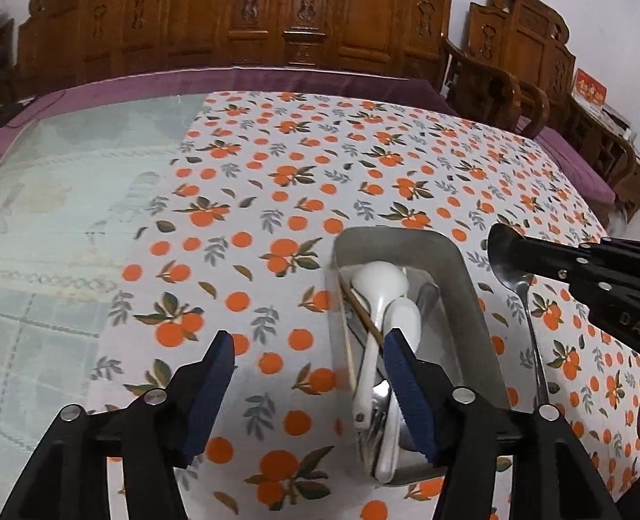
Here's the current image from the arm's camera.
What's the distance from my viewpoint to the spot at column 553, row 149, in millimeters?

It's 912 millimeters away.

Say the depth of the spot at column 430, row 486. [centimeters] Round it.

18 centimeters or so.

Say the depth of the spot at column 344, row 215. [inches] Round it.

Maybe 14 inches.

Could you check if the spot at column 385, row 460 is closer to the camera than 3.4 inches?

no

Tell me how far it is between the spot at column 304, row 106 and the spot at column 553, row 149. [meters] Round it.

About 1.04 meters, straight-line.

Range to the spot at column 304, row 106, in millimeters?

Approximately 543 millimeters.

